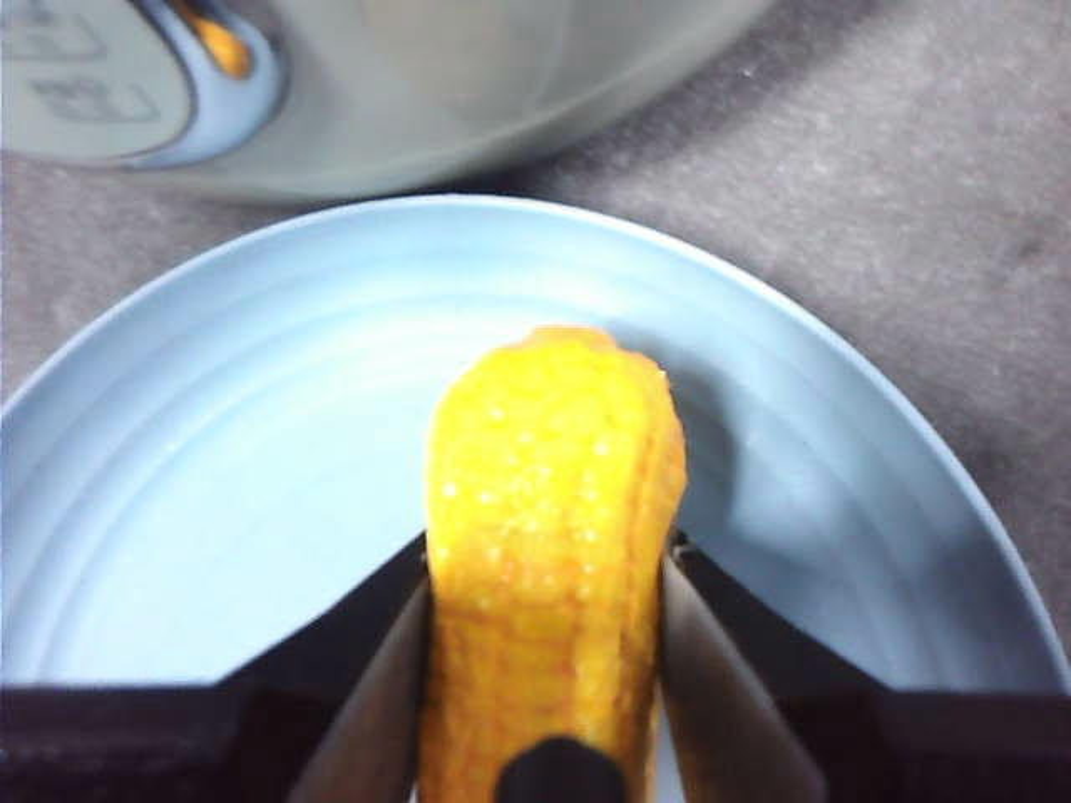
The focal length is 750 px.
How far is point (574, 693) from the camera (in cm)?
9.5
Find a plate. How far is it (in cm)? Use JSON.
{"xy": [213, 452], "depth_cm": 15.2}
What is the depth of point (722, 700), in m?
0.092
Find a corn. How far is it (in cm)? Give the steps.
Location: (556, 450)
Edges: (549, 735), (560, 327)
Size in the image = √((560 − 549)² + (735 − 327)²) = 408 px
Real size ≈ 6.1 cm
Distance from the camera = focal length × real size ÷ size in the image = 750 × 6.1 ÷ 408 = 11.2 cm
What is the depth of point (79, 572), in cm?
14.8
